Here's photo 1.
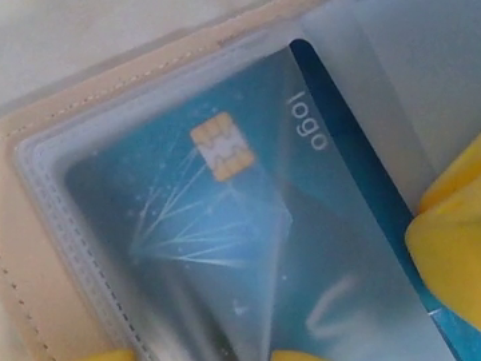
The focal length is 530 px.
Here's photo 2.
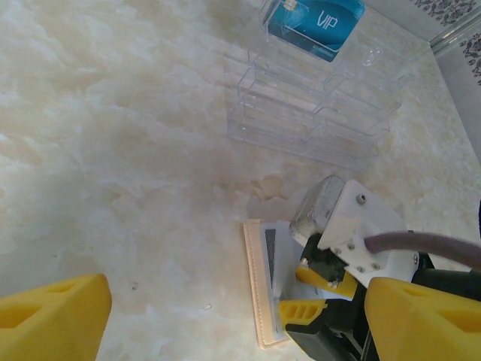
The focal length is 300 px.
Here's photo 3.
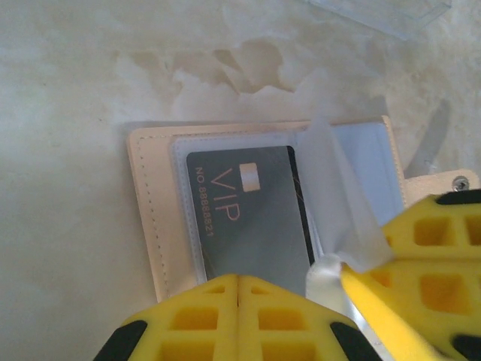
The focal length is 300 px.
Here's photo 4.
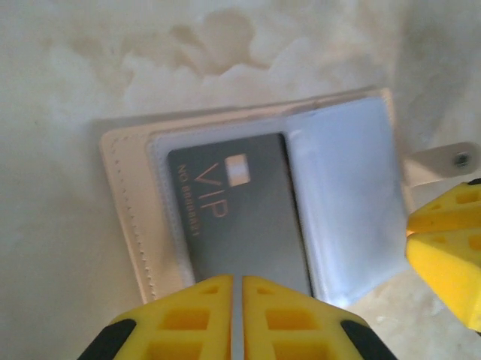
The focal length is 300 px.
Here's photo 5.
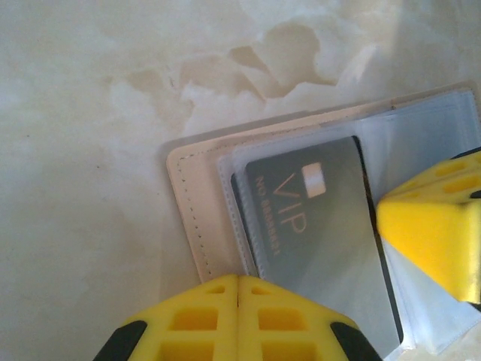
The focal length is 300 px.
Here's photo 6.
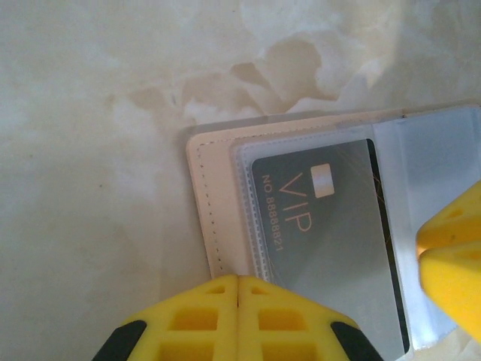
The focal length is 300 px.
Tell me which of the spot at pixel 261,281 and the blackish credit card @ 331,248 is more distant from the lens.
The blackish credit card @ 331,248.
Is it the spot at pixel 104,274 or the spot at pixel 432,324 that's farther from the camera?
The spot at pixel 432,324.
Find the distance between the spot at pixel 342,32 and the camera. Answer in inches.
4.9 in.
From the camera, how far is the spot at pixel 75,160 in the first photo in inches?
4.0 in.
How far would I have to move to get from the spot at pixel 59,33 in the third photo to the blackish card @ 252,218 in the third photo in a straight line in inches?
3.7 in.
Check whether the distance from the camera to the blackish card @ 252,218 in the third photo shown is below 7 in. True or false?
True.
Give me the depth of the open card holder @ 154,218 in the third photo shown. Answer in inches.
4.1 in.
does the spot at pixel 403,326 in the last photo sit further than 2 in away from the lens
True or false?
True.
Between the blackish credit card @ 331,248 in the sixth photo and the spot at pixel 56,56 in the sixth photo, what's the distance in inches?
4.2 in.
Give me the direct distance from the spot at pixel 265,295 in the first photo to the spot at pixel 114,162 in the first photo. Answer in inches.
1.5 in.
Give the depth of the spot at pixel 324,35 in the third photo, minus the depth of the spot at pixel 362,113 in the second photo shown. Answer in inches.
-10.7 in.
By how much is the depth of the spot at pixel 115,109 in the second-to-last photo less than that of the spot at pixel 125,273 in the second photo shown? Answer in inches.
4.6 in.
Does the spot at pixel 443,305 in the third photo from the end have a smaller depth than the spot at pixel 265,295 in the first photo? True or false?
False.
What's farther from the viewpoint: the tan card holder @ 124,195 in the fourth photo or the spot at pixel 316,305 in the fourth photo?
The tan card holder @ 124,195 in the fourth photo.
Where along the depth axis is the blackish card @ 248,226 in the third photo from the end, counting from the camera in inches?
4.6 in.
